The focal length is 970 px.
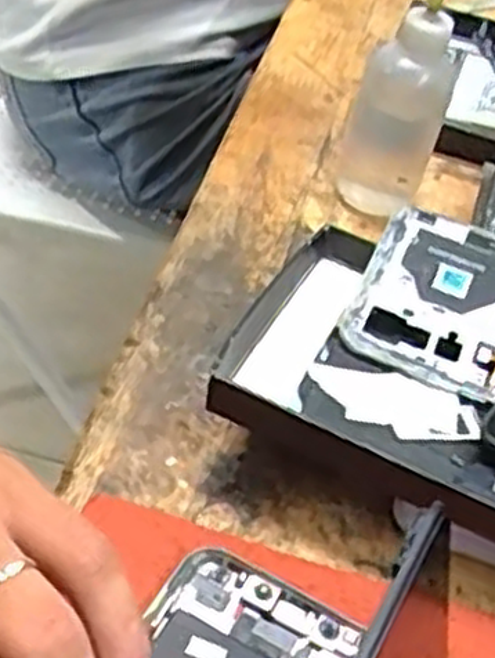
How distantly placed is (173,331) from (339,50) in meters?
0.243

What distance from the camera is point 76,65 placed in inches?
30.37

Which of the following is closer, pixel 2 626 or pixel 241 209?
pixel 2 626

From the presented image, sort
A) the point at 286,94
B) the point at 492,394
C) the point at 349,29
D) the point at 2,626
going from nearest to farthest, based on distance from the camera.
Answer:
the point at 2,626, the point at 492,394, the point at 286,94, the point at 349,29

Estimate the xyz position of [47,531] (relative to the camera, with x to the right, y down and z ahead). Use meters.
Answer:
(-0.051, 0.051, 0.244)

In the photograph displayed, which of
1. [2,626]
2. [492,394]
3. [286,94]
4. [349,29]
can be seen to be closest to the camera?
[2,626]

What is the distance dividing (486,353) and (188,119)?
19.78 inches

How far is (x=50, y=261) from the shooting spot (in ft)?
4.556

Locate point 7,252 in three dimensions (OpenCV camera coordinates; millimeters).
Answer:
(-352, -112, 1420)

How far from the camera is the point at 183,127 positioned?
0.782m

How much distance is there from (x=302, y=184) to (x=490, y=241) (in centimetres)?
10.5

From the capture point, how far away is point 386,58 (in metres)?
0.388

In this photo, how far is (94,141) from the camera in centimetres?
80.0

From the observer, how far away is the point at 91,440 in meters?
0.321

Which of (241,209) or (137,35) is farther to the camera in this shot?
(137,35)

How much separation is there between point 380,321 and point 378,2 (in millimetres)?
302

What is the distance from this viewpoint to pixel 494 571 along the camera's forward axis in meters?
0.305

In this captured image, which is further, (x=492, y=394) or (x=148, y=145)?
(x=148, y=145)

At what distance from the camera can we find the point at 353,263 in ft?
1.206

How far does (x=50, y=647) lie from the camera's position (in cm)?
21.4

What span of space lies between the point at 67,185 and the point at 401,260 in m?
0.569

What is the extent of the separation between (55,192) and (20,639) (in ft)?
2.290

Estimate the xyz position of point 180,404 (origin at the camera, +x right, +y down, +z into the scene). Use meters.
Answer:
(-0.023, 0.026, 0.336)
